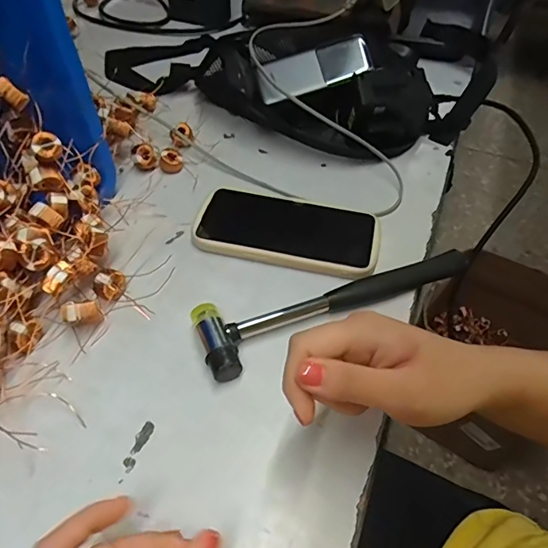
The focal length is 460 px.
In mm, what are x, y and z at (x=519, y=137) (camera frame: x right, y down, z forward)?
(899, -501, 1676)

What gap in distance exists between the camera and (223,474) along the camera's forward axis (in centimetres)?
29.6

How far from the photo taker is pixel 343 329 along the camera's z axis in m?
0.25

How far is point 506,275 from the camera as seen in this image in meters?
0.98

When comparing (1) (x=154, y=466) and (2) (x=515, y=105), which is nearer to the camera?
(1) (x=154, y=466)

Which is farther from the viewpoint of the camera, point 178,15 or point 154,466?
point 178,15

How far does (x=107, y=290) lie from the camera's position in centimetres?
37.0

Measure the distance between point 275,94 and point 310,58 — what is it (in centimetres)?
5.8

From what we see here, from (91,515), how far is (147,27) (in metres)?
0.68

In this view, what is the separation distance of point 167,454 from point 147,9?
2.427 feet

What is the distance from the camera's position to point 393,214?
0.46m

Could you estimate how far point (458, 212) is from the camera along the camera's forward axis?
1476 mm

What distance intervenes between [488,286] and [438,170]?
2.027ft

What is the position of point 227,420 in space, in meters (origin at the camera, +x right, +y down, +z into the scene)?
(-0.032, 0.101, 0.317)

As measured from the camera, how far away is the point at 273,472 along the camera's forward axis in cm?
29.5

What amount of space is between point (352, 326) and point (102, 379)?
7.73 inches

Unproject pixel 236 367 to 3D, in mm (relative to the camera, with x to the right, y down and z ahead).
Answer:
(-27, 67, 327)

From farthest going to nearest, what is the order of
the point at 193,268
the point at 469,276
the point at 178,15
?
1. the point at 469,276
2. the point at 178,15
3. the point at 193,268

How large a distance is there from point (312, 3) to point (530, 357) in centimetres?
60.3

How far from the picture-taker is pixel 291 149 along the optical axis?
0.51 metres

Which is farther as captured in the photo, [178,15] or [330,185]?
[178,15]

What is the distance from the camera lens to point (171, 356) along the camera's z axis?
349 millimetres

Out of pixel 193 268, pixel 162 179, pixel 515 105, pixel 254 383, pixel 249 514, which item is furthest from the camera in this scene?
pixel 515 105
